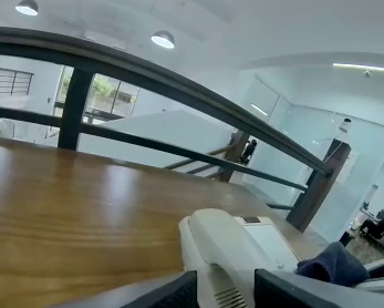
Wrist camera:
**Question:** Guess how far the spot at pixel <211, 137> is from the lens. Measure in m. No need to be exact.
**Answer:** 2.52 m

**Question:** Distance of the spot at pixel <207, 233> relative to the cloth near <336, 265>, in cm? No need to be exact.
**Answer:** 14 cm

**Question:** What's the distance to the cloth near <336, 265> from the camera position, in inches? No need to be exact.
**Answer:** 4 in

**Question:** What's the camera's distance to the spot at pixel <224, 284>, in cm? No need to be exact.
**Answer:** 11 cm

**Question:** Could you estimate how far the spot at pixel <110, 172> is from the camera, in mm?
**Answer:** 392 mm

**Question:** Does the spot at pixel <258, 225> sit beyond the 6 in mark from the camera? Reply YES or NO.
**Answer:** YES

